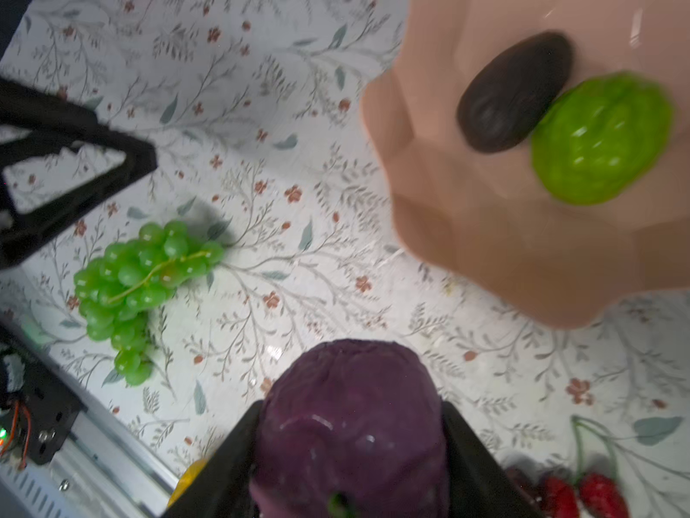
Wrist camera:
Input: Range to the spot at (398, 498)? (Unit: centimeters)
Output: 6.8 centimeters.
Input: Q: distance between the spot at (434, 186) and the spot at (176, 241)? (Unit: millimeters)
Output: 216 millimeters.
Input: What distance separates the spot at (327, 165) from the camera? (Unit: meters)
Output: 0.273 meters.
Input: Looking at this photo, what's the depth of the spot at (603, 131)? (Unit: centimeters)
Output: 16.1 centimeters.
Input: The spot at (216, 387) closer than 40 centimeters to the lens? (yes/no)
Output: Yes.
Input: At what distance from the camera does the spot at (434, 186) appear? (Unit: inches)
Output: 8.8 inches.
